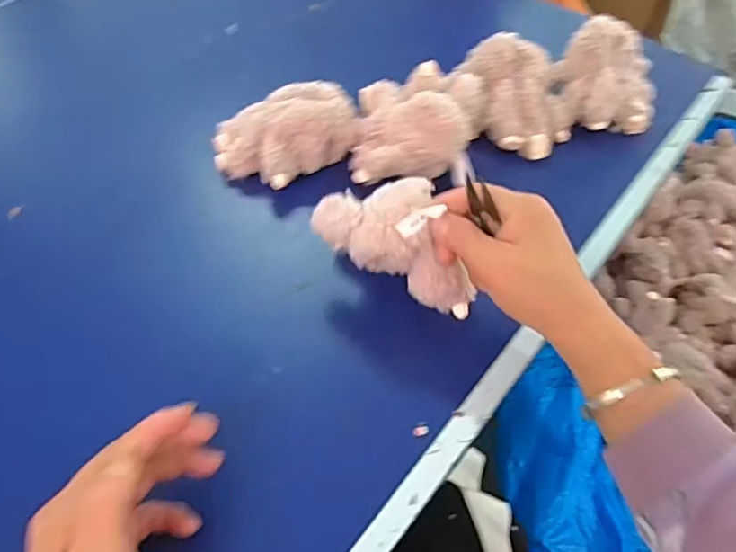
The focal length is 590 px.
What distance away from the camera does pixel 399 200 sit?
0.418 metres

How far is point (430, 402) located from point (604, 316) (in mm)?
136

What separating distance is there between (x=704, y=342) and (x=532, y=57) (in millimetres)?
614

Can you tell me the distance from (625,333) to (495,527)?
0.231 meters

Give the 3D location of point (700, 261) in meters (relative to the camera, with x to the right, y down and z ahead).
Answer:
(0.587, -0.026, 1.019)

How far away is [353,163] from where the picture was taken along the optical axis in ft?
1.793

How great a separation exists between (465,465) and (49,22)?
2.277 feet

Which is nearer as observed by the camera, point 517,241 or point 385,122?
point 517,241

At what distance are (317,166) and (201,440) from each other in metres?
0.279

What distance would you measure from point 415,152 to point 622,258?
2.314 ft

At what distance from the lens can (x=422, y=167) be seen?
20.43 inches

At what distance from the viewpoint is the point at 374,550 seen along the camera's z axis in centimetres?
36.9

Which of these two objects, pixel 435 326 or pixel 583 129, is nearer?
pixel 435 326

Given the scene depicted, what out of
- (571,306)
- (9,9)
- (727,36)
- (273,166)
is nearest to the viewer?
(571,306)

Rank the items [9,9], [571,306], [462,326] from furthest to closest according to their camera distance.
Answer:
1. [9,9]
2. [462,326]
3. [571,306]

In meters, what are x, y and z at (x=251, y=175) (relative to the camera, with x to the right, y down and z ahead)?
(-0.107, -0.092, 0.548)

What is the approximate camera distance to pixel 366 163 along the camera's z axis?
1.764ft

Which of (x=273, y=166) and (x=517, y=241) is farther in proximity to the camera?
(x=273, y=166)

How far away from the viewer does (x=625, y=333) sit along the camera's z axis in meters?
0.368

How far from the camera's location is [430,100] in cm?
50.8

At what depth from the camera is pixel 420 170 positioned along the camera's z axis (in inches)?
20.52

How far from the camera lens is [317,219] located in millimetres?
443

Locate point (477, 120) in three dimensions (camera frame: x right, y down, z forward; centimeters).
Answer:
(10.8, -15.3, 57.8)
